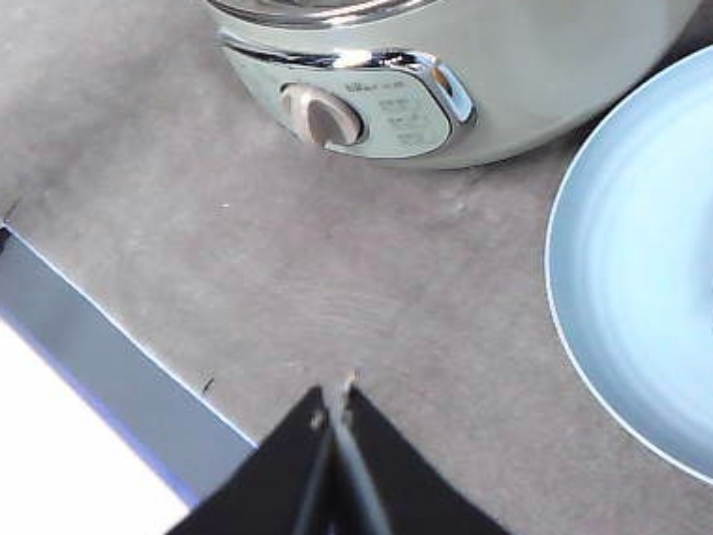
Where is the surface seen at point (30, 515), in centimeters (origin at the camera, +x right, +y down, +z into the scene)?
(-18.0, 13.7, 46.8)

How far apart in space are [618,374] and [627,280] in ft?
0.143

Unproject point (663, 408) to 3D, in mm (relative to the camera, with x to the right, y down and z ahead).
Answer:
(121, 55, 339)

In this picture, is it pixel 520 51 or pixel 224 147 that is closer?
pixel 520 51

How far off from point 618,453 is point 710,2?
0.724 ft

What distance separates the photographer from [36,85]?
1.993 feet

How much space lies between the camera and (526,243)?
0.399 m

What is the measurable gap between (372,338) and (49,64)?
0.355 m

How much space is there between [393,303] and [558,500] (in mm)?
121

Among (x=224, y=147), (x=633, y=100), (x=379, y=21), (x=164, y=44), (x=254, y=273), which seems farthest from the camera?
(x=164, y=44)

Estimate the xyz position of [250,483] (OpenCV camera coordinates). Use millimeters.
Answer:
(-12, 25, 97)

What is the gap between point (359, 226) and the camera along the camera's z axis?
44.3cm

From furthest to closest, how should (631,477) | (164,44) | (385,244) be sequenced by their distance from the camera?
1. (164,44)
2. (385,244)
3. (631,477)

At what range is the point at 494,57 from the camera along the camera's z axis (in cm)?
33.1

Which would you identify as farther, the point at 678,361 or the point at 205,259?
the point at 205,259

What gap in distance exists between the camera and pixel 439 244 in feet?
1.373

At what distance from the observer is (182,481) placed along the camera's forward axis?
447 millimetres

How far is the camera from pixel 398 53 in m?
0.325

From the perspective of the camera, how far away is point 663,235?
1.211 ft

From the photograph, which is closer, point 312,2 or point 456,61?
point 456,61

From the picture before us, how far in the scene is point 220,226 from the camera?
19.06 inches

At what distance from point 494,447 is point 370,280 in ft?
0.347

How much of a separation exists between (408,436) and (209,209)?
0.616 feet
